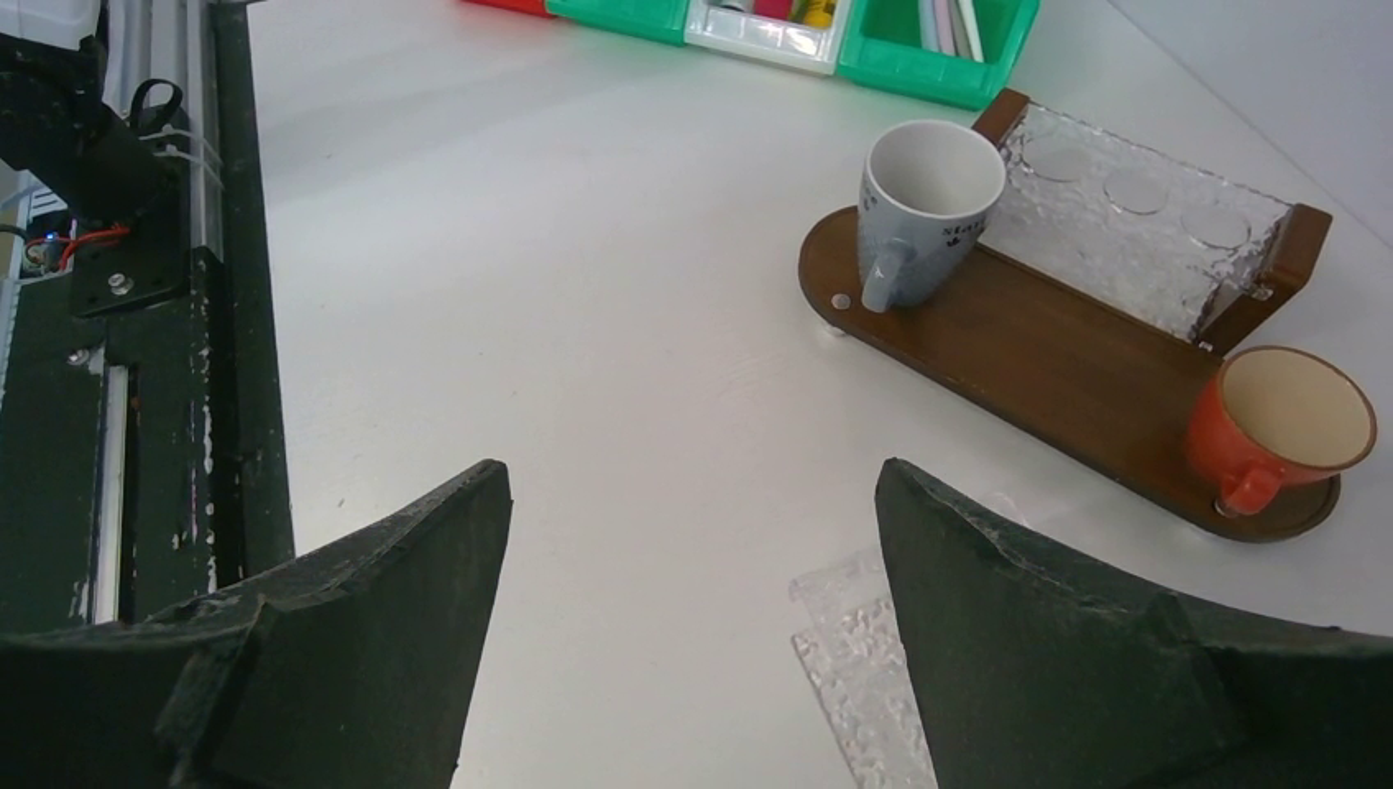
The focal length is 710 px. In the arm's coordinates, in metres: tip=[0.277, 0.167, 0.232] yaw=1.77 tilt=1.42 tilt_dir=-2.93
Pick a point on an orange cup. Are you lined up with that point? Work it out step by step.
Orange cup: pixel (1283, 426)
Spot straight below the gripper: (720, 661)
Gap right in the picture: about 0.260 m
Gap up in the picture: about 0.088 m
Picture right, in the arm's axes = (cos(yaw), sin(yaw)) = (cos(1.77), sin(1.77)) = (-0.198, 0.980)
Picture up, in the arm's axes = (-sin(yaw), cos(yaw)) = (-0.980, -0.198)
Move = gap right * picture right + gap up * picture up = 0.260 * (-0.198, 0.980) + 0.088 * (-0.980, -0.198) = (-0.138, 0.237) m
Target = tip + move = (0.277, 0.167) + (-0.138, 0.237) = (0.139, 0.404) m
Distance to move = sqrt((-0.138)^2 + 0.237^2) = 0.274 m
Lined up (within 0.02 m)? 0.274 >= 0.02, so no
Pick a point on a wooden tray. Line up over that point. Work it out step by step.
Wooden tray: pixel (1089, 378)
Spot straight below the gripper: (720, 661)
Gap right in the picture: about 0.208 m
Gap up in the picture: about 0.144 m
Picture right, in the arm's axes = (cos(yaw), sin(yaw)) = (cos(1.77), sin(1.77)) = (-0.198, 0.980)
Picture up, in the arm's axes = (-sin(yaw), cos(yaw)) = (-0.980, -0.198)
Move = gap right * picture right + gap up * picture up = 0.208 * (-0.198, 0.980) + 0.144 * (-0.980, -0.198) = (-0.182, 0.175) m
Target = tip + move = (0.277, 0.167) + (-0.182, 0.175) = (0.095, 0.342) m
Distance to move = sqrt((-0.182)^2 + 0.175^2) = 0.252 m
Lined up before the move (within 0.02 m)? 0.252 >= 0.02, so no
